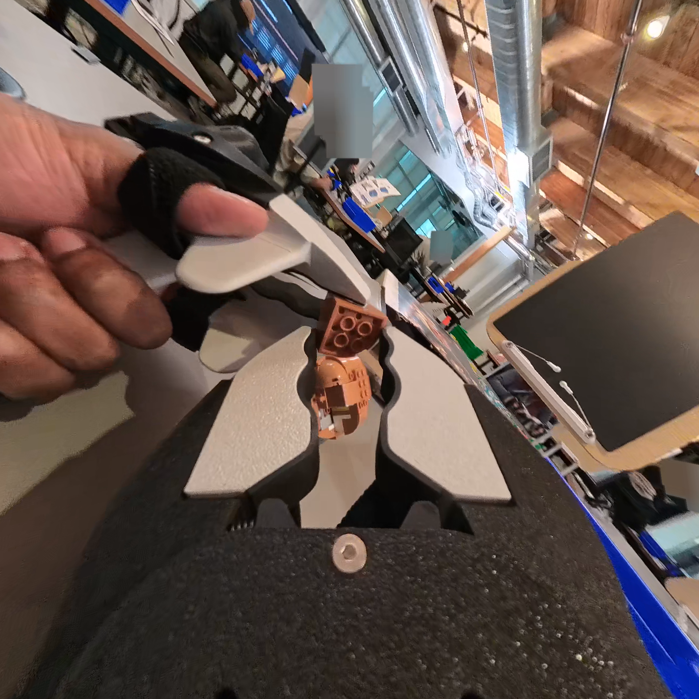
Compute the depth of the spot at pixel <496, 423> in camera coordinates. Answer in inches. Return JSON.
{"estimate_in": 3.2}

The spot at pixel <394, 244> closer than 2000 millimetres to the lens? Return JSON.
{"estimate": false}

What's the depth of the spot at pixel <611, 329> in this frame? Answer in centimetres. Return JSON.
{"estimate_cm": 52.4}

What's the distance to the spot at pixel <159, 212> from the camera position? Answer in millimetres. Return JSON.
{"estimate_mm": 100}

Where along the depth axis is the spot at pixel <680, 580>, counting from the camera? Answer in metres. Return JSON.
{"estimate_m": 1.299}

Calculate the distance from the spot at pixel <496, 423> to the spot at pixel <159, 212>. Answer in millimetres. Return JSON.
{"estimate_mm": 127}

